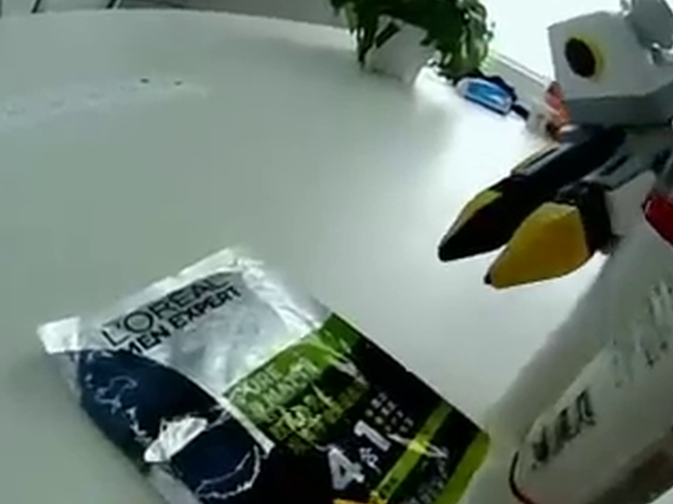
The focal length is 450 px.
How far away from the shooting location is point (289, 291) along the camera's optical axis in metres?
0.22

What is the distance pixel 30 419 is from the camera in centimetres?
11.8

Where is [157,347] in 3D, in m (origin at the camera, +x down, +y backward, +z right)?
(0.037, -0.162, -0.069)

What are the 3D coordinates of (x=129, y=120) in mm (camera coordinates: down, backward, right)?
(-112, -330, -163)

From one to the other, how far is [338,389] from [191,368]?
0.06 m

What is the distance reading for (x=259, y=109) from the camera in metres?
0.44

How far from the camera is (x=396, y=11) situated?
80.5 cm

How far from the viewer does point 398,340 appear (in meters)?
0.22

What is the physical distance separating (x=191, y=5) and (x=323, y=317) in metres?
3.09

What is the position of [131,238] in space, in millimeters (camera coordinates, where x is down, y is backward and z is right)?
(-9, -213, -104)

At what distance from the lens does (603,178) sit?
186 mm

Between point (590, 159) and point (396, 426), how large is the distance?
7.29 inches

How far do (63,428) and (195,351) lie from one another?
0.199 feet

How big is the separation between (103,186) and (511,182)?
23.4 cm

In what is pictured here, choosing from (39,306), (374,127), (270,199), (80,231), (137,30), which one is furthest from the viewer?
(137,30)

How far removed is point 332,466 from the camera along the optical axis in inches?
5.80

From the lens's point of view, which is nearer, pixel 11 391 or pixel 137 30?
pixel 11 391

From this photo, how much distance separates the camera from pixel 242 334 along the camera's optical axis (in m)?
0.18

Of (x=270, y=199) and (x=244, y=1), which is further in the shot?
(x=244, y=1)

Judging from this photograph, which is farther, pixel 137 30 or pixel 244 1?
pixel 244 1

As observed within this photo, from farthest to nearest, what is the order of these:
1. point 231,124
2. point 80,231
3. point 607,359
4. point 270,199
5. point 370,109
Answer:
point 370,109 → point 231,124 → point 270,199 → point 80,231 → point 607,359

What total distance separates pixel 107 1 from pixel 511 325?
1323mm

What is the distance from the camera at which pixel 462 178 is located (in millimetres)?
482
